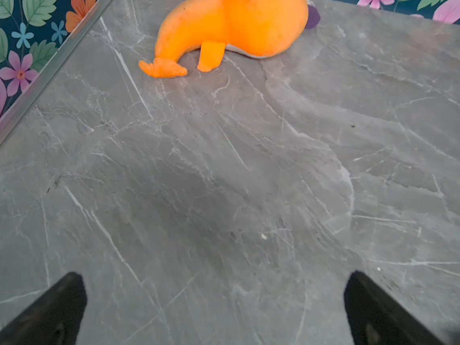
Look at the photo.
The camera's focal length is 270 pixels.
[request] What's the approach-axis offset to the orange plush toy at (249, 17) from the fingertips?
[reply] about 28.0cm
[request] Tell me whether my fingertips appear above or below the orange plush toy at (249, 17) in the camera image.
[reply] below
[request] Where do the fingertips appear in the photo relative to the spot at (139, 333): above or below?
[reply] above
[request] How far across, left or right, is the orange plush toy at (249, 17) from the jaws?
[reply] 3.6cm to the right
